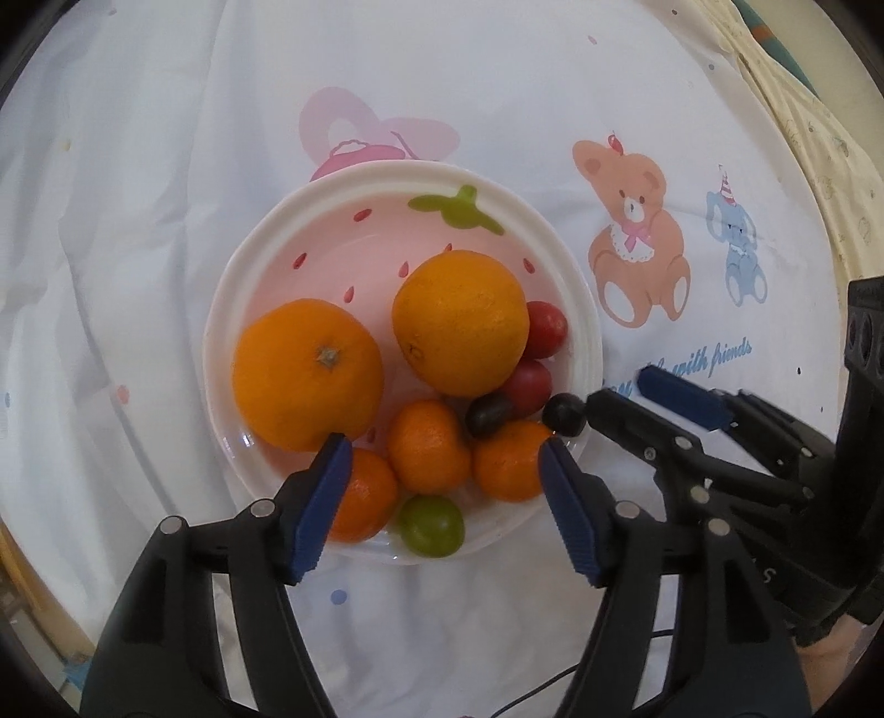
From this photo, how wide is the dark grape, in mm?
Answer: 23 mm
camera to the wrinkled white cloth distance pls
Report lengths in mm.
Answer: 119 mm
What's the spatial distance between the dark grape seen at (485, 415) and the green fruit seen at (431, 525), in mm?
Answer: 56 mm
